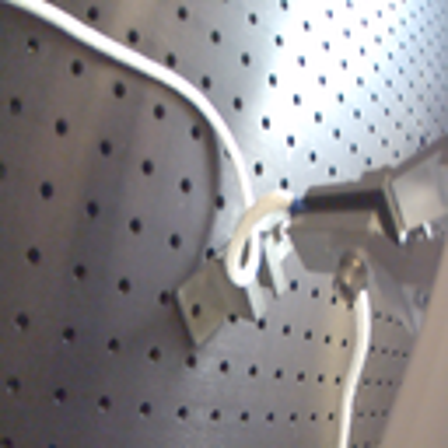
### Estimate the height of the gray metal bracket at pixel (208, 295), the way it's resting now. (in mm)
29 mm

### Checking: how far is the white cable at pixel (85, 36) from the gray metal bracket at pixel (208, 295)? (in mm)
128 mm

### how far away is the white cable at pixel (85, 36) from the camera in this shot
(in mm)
164 mm

